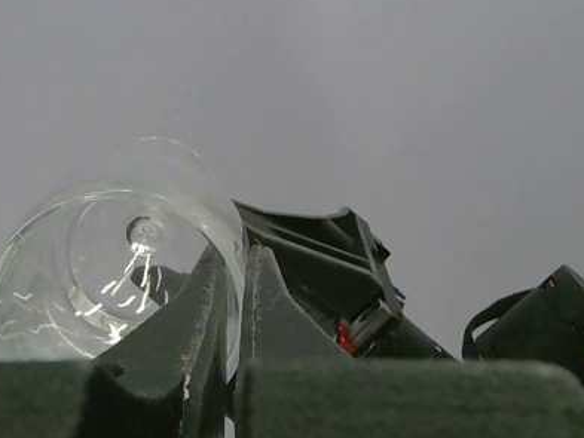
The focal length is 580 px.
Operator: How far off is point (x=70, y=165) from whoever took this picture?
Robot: Roughly 677 millimetres.
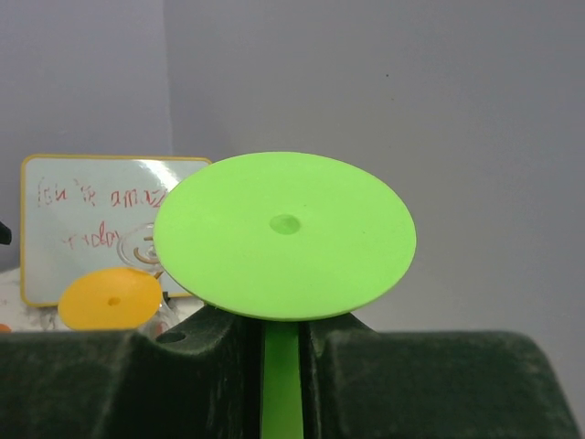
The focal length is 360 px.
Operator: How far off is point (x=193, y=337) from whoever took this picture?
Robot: Roughly 73 millimetres.
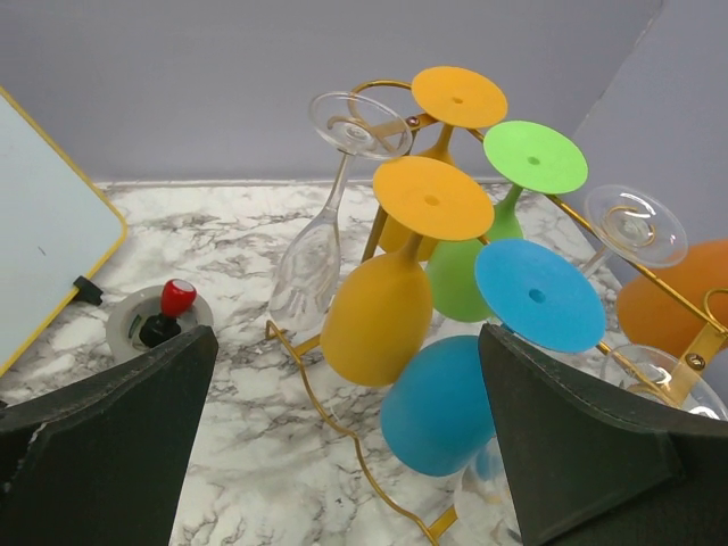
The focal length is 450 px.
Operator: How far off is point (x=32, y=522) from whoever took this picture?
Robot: Roughly 69 millimetres.
